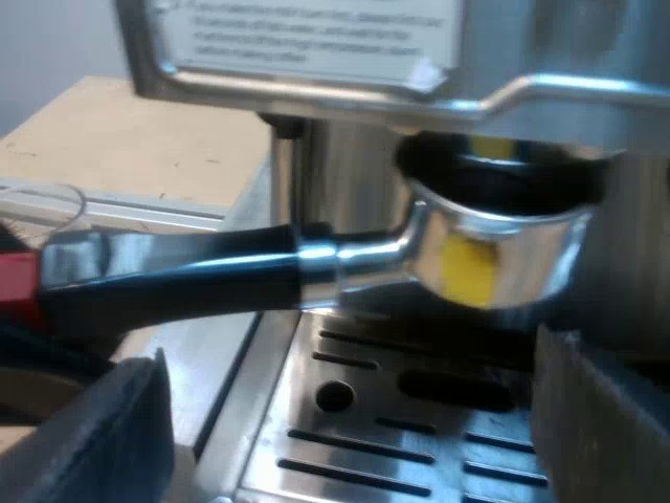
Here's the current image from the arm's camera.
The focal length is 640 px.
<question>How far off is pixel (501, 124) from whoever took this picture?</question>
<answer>15.8 centimetres</answer>
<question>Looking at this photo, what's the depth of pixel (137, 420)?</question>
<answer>9.3 centimetres</answer>
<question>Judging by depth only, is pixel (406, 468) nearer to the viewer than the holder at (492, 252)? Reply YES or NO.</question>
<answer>NO</answer>
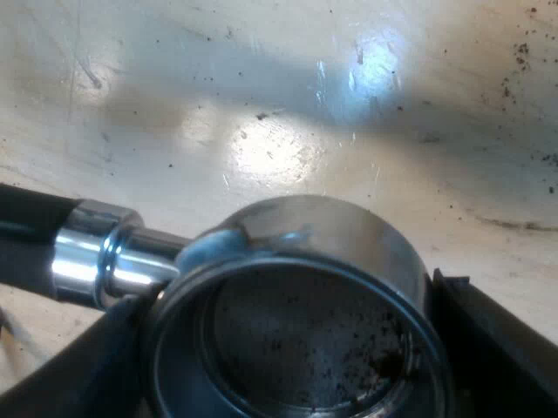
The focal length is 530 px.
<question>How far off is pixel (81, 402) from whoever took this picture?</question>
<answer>7.6 centimetres</answer>
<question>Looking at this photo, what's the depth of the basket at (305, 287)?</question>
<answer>11.8 centimetres</answer>
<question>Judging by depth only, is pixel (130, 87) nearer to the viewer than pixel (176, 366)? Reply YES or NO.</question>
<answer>NO</answer>
